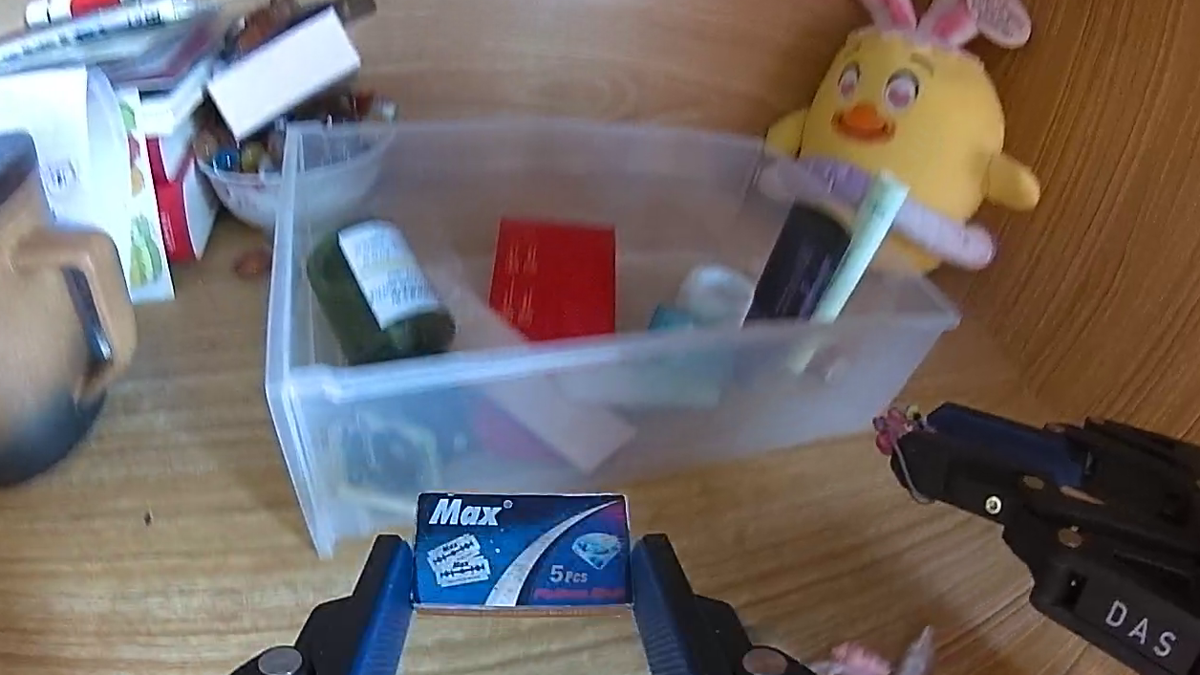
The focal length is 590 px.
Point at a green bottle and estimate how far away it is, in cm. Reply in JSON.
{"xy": [378, 300], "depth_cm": 19.4}
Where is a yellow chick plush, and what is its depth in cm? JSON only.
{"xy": [904, 101], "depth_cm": 26.9}
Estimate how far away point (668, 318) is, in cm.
23.5
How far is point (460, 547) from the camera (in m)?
0.12
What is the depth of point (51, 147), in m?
0.15
